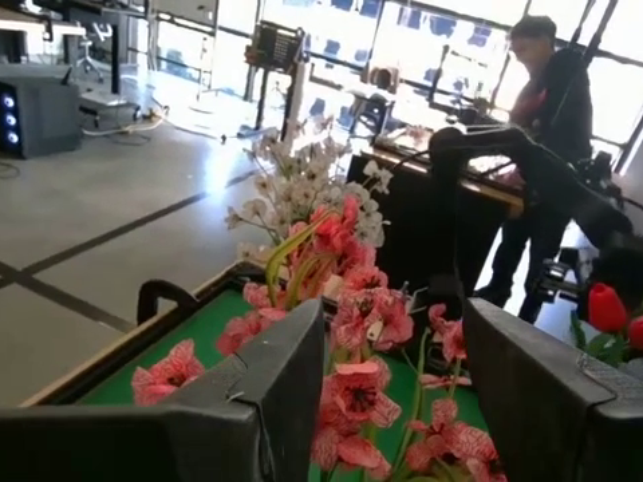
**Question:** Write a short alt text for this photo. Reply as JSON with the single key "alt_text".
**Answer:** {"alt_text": "Pink and white flowers seen between two dark gripper jaws, with a person standing near large windows in the background"}

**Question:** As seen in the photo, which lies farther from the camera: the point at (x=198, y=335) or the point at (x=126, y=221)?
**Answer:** The point at (x=126, y=221).

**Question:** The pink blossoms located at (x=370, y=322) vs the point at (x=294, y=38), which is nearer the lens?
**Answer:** The pink blossoms located at (x=370, y=322).

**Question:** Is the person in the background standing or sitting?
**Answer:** Standing

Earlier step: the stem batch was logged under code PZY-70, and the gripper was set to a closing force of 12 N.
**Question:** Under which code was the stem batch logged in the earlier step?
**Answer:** The stem batch was logged under code PZY-70.

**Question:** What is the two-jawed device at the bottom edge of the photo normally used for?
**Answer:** It is used to grasp and hold objects so they can be picked up and moved.

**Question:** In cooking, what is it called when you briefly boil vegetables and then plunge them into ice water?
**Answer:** Blanching

